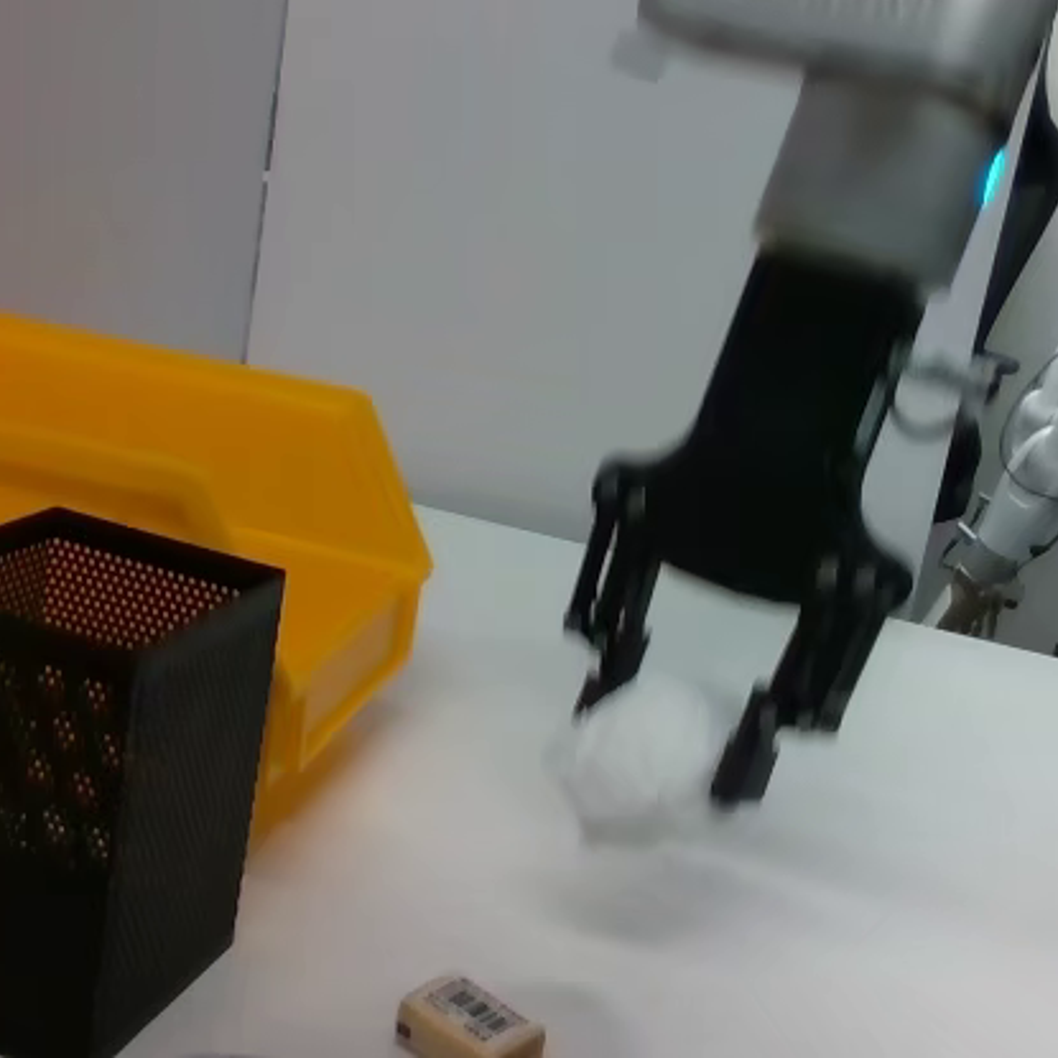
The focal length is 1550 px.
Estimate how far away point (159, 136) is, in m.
0.75
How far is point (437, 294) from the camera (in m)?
0.88
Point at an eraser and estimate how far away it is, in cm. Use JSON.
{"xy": [449, 1018], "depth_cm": 38.8}
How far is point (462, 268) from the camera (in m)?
0.87
